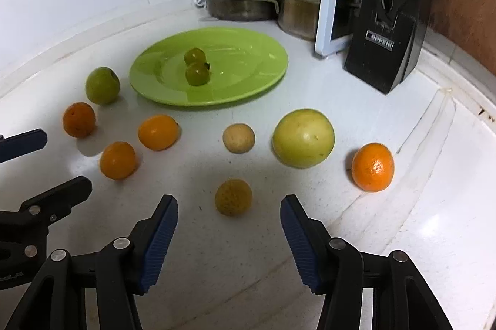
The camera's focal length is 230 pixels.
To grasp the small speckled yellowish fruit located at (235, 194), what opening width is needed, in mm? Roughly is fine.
26 mm
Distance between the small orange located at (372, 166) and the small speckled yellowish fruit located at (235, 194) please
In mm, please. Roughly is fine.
108 mm
